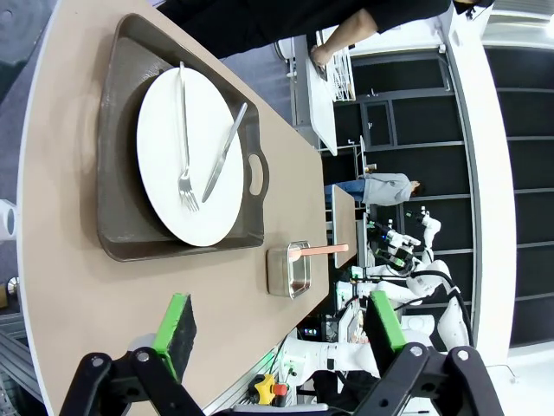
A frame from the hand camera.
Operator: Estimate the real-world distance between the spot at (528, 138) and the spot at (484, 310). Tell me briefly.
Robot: They're about 7.6 ft apart.
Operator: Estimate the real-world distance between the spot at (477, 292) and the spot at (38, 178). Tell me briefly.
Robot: They're about 14.2 ft apart.
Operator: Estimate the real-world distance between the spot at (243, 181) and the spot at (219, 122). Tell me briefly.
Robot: They're about 0.4 ft apart.
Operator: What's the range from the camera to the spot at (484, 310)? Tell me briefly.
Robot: 10.7 ft, roughly.
